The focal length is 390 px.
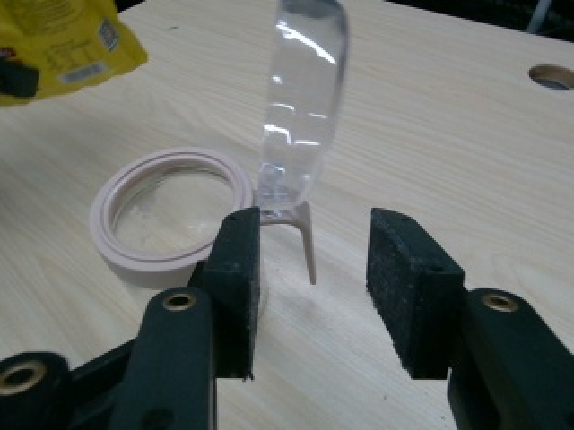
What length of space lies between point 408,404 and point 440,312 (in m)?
0.17

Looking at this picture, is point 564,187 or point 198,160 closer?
point 198,160

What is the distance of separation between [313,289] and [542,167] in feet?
0.74

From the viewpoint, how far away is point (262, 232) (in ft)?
0.96

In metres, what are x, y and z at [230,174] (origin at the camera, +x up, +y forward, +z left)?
(0.020, 0.196, 0.028)

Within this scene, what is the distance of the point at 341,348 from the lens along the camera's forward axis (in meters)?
0.23

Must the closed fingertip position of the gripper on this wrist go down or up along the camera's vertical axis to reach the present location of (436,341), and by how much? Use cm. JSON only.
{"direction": "down", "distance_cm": 1.8}

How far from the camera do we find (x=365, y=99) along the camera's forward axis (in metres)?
0.40

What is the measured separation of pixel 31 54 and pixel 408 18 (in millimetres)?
447

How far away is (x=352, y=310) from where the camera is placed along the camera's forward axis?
0.25 meters

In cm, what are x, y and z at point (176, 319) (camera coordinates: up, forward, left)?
(-1.7, 6.2, 1.8)

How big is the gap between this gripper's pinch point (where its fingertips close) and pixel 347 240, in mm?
175

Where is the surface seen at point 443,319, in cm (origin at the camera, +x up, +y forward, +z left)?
(-2.0, 7.3, -2.9)

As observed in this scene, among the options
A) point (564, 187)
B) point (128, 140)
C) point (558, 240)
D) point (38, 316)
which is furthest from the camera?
point (128, 140)

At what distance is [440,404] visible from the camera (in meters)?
0.21

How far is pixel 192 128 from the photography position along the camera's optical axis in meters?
0.38

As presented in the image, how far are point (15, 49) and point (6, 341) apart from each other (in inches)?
7.28

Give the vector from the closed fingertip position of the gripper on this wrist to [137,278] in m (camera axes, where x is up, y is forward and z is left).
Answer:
(-0.021, 0.056, 0.072)

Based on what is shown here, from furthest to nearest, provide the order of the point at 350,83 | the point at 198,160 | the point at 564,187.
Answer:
the point at 350,83, the point at 564,187, the point at 198,160

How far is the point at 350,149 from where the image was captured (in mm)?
348

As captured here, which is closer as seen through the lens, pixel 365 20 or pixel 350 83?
pixel 350 83

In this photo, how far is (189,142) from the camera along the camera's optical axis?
1.185 ft

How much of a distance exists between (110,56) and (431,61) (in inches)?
13.36

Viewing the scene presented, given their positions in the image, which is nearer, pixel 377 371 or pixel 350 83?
pixel 377 371

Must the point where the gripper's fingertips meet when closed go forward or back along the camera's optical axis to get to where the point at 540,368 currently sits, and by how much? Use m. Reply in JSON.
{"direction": "back", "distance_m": 0.058}

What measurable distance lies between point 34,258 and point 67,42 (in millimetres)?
155

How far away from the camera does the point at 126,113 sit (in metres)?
0.40
